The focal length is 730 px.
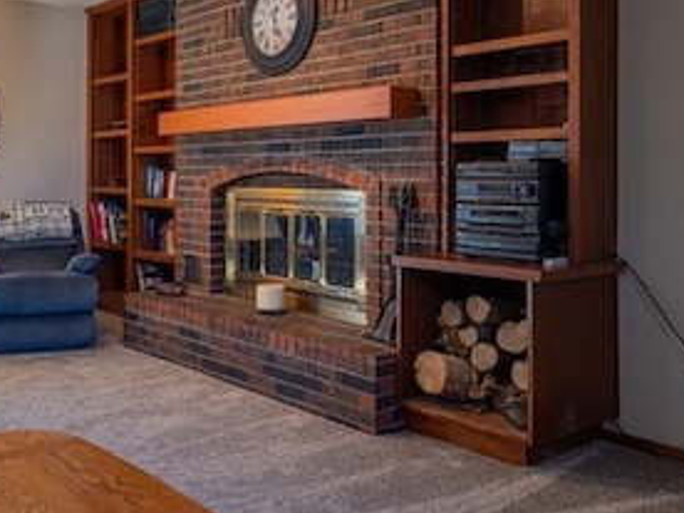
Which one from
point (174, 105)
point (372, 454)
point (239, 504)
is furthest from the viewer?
point (174, 105)

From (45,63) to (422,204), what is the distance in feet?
11.1

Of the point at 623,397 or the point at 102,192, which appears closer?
the point at 623,397

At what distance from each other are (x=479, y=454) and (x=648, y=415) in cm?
70

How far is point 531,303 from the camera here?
295cm

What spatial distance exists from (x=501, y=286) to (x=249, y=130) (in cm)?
162

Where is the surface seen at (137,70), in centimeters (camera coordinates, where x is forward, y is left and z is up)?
(518, 151, 138)

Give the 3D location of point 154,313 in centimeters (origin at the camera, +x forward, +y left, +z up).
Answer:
(427, 111, -34)

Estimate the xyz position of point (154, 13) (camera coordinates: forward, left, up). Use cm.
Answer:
(495, 132, 174)

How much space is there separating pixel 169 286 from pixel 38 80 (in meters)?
2.10

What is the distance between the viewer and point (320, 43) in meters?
3.82

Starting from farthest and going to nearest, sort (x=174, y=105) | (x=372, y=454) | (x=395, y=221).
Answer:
(x=174, y=105), (x=395, y=221), (x=372, y=454)

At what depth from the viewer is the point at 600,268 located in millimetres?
3218

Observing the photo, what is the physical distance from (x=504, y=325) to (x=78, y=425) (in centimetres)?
183

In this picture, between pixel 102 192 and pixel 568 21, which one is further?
pixel 102 192

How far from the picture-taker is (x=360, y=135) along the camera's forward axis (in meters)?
3.74

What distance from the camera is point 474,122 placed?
3.55 m

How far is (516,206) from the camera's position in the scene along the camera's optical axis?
10.1 feet

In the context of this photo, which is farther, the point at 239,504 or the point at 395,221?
the point at 395,221

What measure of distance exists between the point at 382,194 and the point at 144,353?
177cm

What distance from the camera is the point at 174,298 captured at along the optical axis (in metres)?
4.37

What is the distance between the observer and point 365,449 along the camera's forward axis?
3.09 m

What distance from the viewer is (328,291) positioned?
4.00m
